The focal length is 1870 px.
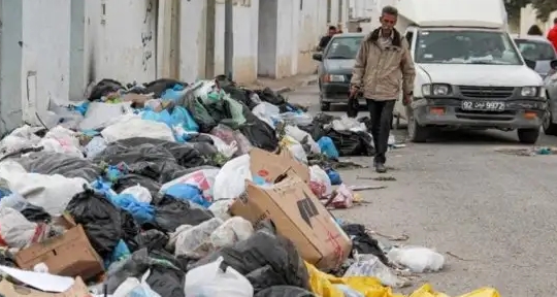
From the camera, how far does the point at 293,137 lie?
22054 millimetres

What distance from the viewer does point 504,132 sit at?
1218 inches

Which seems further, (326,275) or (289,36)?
(289,36)

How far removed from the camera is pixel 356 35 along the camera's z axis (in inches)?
1550

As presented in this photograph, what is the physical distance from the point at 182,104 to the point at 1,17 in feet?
9.15

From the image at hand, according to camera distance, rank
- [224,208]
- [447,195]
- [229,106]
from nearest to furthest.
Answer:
[224,208]
[447,195]
[229,106]

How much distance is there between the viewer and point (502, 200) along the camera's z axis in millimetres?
17649

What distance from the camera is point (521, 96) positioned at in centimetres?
2593

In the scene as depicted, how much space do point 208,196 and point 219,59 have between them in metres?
30.0

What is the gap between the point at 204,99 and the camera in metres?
21.8

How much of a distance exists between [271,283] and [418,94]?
16392 mm

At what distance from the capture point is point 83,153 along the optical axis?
17450 mm

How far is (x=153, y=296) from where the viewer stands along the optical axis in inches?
351

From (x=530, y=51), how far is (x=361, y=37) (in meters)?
3.56

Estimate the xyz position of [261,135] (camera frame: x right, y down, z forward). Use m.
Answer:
(-0.19, -0.15, 21.18)

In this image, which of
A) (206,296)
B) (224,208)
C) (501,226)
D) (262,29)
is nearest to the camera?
(206,296)

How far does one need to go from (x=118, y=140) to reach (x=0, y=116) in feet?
6.57

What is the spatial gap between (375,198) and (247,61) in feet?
110

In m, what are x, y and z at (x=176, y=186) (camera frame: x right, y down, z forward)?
(-0.77, 0.29, 14.22)

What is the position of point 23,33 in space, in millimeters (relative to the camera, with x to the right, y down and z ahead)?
(-2722, -1226, 19990)

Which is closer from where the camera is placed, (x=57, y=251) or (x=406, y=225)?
(x=57, y=251)

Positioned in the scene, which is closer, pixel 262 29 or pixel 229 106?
pixel 229 106

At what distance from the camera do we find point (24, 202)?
12.2m
